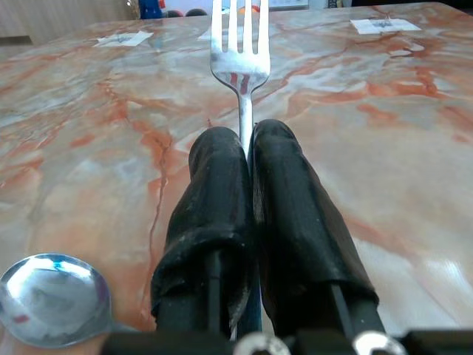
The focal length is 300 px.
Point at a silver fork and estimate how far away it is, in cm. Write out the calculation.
Position in the image: (244, 70)
Edges: (217, 78), (267, 78)
Apparent span = 267 - 217 = 50 px
Real span ≈ 2.0 cm
Distance from the camera = focal length · real span / apparent span = 300 · 2.0 / 50 = 12.0 cm
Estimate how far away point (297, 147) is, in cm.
8.6
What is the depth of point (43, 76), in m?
0.488
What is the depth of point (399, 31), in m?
0.520
